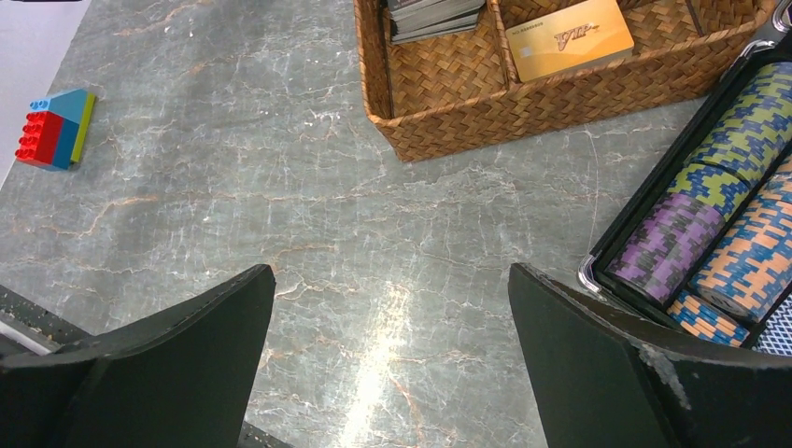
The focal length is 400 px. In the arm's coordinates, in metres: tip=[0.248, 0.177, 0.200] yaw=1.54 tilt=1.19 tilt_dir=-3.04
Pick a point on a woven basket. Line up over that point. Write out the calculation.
Woven basket: pixel (435, 84)
Where the gripper would land: (467, 310)
Gap right in the picture ≈ -0.017 m
Gap up in the picture ≈ 0.210 m
Picture right, in the arm's axes = (cos(yaw), sin(yaw)) = (cos(1.54), sin(1.54)) = (0.031, 1.000)
Picture up, in the arm's axes = (-sin(yaw), cos(yaw)) = (-1.000, 0.031)
Move = gap right × picture right + gap up × picture up = -0.017 × (0.031, 1.000) + 0.210 × (-1.000, 0.031) = (-0.211, -0.010) m
Goal = tip + move = (0.248, 0.177) + (-0.211, -0.010) = (0.037, 0.167) m
Length of the move = √((-0.211)² + (-0.010)²) = 0.211 m
Lined up before the move (within 0.02 m)? 0.211 ≥ 0.02, so no
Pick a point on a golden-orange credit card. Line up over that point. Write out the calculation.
Golden-orange credit card: pixel (578, 37)
Where the gripper would land: (467, 310)
Gap right in the picture ≈ 0.104 m
Gap up in the picture ≈ 0.206 m
Picture right, in the arm's axes = (cos(yaw), sin(yaw)) = (cos(1.54), sin(1.54)) = (0.031, 1.000)
Picture up, in the arm's axes = (-sin(yaw), cos(yaw)) = (-1.000, 0.031)
Move = gap right × picture right + gap up × picture up = 0.104 × (0.031, 1.000) + 0.206 × (-1.000, 0.031) = (-0.203, 0.110) m
Goal = tip + move = (0.248, 0.177) + (-0.203, 0.110) = (0.045, 0.287) m
Length of the move = √((-0.203)² + 0.110²) = 0.231 m
Lined up before the move (within 0.02 m)? 0.231 ≥ 0.02, so no
